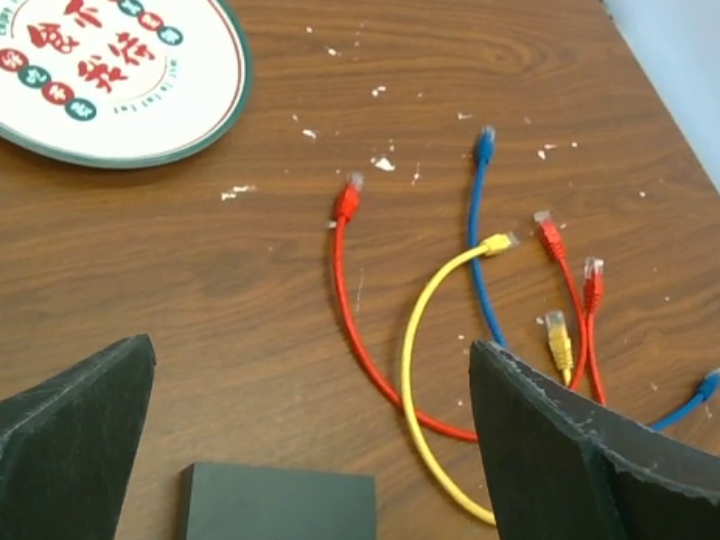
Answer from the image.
Which has more distance from the camera: the spot at pixel 98,319 or the spot at pixel 394,368? Answer: spot at pixel 394,368
Which has more distance from the camera: the spot at pixel 395,52 or the spot at pixel 644,433? Answer: spot at pixel 395,52
Which has more distance from the camera: the spot at pixel 132,369 or the spot at pixel 678,35? Answer: spot at pixel 678,35
